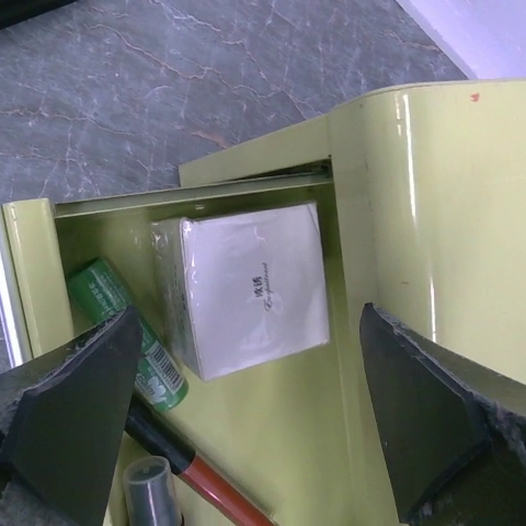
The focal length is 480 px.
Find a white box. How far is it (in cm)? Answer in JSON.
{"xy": [239, 262], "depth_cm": 17.1}
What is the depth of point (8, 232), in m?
0.130
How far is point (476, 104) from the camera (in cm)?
13.9
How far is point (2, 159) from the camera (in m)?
0.241
